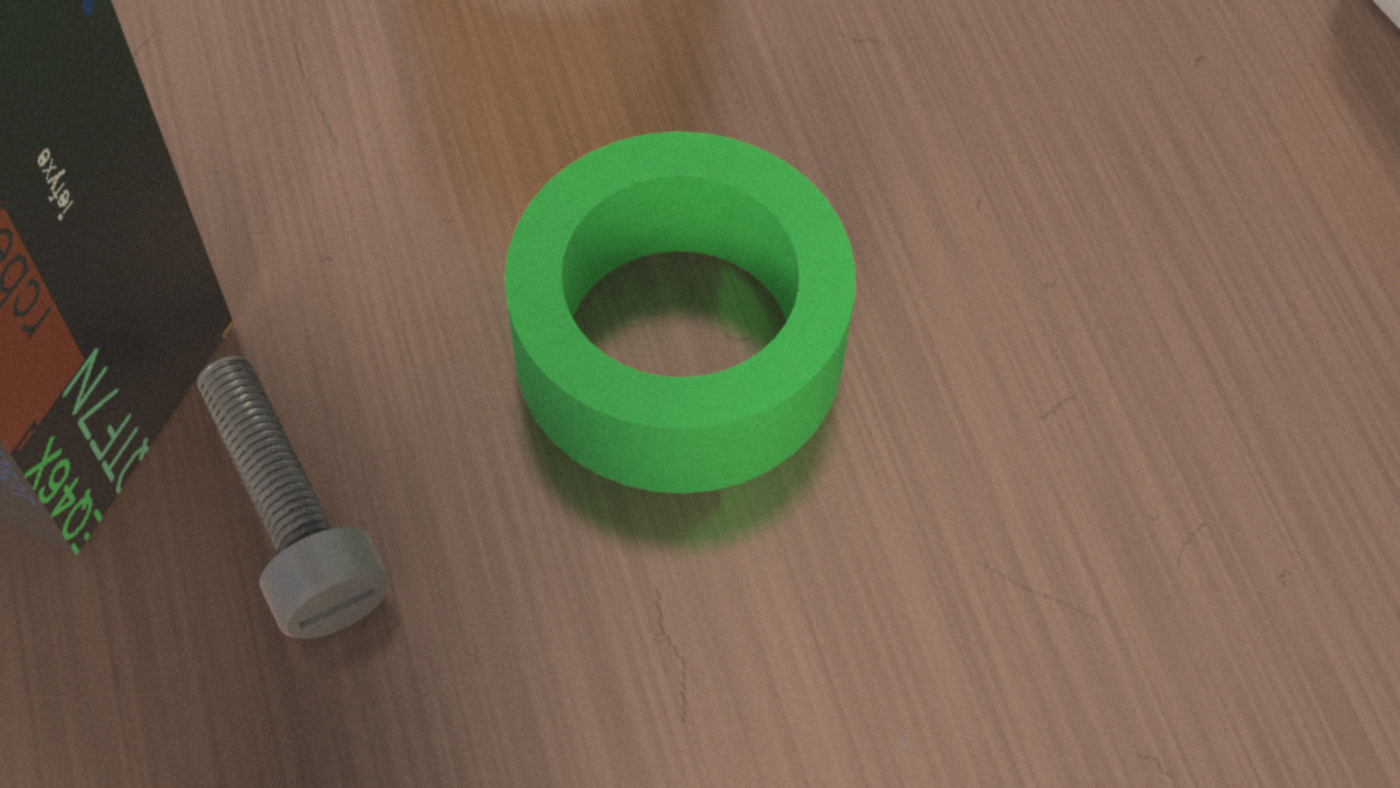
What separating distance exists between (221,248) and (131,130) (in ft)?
0.179

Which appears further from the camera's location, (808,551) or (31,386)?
(808,551)

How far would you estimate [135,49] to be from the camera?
30.0 centimetres

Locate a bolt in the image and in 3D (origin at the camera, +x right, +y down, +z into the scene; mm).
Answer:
(312, 554), at (-49, 20, 243)

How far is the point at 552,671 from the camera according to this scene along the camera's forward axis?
0.252 m

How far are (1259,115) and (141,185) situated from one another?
0.167 m

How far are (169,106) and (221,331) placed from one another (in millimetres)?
44

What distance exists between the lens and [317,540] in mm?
244

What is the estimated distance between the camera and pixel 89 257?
0.759 feet

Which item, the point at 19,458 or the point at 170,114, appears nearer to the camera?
the point at 19,458

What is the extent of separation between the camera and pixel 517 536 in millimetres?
261

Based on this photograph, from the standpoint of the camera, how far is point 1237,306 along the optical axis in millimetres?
281

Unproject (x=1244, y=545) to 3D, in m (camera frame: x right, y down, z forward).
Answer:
(0.074, 0.021, 0.262)

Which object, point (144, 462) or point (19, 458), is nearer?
point (19, 458)

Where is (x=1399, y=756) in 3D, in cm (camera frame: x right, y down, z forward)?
(9.0, 4.7, 24.8)

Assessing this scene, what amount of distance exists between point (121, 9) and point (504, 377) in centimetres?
9.1

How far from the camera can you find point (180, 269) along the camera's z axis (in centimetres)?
25.4

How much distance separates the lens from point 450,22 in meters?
0.304
